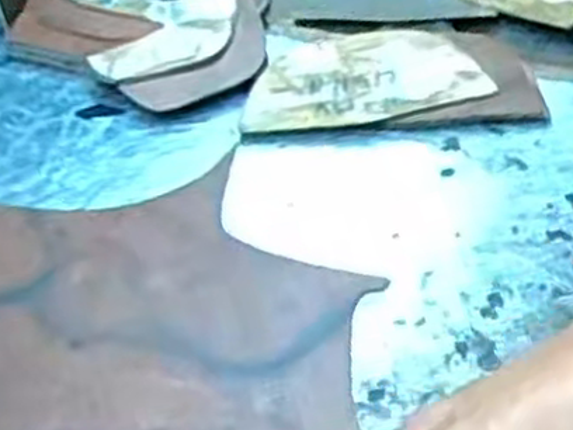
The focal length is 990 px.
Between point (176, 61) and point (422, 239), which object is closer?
point (422, 239)

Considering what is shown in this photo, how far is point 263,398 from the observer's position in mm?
453

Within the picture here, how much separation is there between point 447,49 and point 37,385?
298mm

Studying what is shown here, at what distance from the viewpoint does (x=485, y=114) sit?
21.80 inches

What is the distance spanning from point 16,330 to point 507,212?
0.835ft

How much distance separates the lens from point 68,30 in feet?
2.077

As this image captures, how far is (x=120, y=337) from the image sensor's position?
487 millimetres

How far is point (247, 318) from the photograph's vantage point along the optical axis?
486mm

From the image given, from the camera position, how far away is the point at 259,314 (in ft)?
1.595

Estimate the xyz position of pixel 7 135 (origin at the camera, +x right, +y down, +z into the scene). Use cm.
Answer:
(-16.2, -4.7, 59.5)

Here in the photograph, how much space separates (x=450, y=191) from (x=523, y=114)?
71 millimetres

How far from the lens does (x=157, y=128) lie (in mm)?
584

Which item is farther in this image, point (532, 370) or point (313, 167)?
point (313, 167)

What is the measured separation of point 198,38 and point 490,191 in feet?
0.672

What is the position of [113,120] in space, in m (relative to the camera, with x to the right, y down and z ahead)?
(-0.102, -0.056, 0.594)

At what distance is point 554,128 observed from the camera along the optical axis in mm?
550

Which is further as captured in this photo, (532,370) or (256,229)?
(256,229)

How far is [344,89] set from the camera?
0.578 m

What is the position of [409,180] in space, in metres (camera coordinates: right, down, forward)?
(0.067, -0.019, 0.538)

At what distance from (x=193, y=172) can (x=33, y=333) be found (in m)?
0.129

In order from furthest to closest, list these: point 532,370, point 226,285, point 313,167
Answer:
1. point 313,167
2. point 226,285
3. point 532,370

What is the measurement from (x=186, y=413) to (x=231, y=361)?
1.31 inches

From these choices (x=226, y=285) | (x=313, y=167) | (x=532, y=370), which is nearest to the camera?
(x=532, y=370)
